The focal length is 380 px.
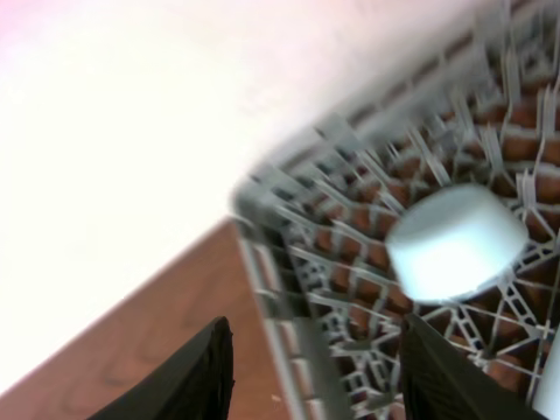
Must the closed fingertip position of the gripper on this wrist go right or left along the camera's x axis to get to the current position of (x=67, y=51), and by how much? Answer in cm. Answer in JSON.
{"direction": "left", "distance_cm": 18.2}

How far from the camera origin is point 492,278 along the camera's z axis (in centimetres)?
28.0

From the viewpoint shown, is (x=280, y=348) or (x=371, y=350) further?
(x=371, y=350)

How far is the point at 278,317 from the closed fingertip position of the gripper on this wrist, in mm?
305

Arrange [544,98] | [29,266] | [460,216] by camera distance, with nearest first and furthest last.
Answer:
[460,216]
[544,98]
[29,266]

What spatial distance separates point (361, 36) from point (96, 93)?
0.274 metres

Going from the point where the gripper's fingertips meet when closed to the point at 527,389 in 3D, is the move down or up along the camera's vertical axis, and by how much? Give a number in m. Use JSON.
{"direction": "down", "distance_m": 0.123}

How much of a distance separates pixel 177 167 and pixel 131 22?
18.2cm

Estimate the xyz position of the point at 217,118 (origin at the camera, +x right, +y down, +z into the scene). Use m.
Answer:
(-0.069, -0.103, 0.430)

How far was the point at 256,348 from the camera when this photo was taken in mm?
495

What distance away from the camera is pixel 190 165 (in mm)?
476

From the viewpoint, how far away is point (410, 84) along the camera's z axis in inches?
15.17

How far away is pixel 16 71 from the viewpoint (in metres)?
0.324

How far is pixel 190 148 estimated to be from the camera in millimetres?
453

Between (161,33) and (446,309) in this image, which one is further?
(446,309)

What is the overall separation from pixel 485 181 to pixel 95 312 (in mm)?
651

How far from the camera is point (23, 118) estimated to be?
0.357 metres

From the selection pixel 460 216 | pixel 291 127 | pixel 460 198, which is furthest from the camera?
pixel 291 127

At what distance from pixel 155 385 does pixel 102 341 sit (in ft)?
2.316

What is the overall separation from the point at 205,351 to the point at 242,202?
0.385 m

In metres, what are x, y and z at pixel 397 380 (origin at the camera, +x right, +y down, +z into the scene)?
(0.118, 0.172, 0.372)

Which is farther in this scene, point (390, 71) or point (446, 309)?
point (390, 71)

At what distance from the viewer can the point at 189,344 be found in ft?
0.256

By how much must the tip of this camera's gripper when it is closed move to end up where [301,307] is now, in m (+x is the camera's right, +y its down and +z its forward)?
(0.019, 0.079, 0.346)

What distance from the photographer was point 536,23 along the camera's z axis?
37.2cm

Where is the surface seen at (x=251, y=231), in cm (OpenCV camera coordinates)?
(-3.2, 2.5, 44.9)
